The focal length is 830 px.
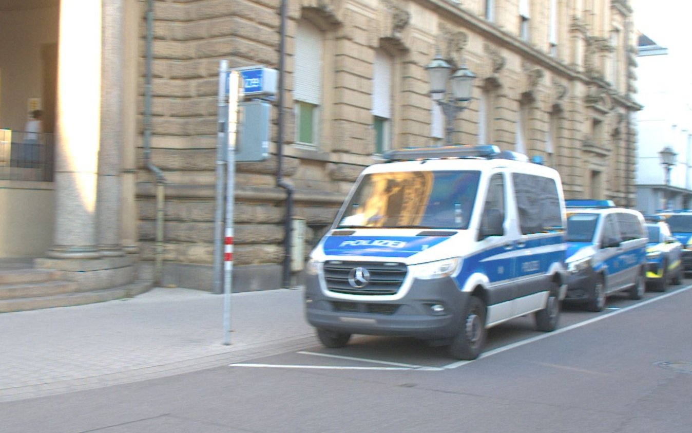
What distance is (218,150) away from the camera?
53.1 feet

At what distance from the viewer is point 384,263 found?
9.07m

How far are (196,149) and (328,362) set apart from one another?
823 cm

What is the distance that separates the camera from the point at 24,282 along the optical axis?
12.6 meters

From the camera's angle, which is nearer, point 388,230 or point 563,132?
point 388,230

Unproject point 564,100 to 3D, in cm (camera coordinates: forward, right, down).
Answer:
(3452, 895, -452)

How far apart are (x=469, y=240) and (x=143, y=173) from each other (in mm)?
8992

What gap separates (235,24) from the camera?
15918mm

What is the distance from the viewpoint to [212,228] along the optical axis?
16.1 m

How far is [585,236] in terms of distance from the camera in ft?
52.9

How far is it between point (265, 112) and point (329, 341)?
19.5 ft

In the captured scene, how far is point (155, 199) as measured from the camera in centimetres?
1649

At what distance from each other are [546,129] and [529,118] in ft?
4.25

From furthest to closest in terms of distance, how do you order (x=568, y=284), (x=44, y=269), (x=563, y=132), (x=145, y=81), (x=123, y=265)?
(x=563, y=132) → (x=145, y=81) → (x=123, y=265) → (x=44, y=269) → (x=568, y=284)

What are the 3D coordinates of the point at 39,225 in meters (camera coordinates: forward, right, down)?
(16.54, -6.21, 0.17)

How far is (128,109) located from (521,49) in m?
22.5

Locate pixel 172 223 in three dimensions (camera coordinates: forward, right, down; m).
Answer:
(16.53, -3.49, 0.12)

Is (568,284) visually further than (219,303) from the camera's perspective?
No

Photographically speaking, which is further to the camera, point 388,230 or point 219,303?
point 219,303

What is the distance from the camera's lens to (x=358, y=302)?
9.18 meters

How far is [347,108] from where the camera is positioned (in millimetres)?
19816

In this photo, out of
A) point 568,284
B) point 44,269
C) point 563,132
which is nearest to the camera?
point 568,284

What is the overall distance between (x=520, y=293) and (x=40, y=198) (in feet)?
33.8
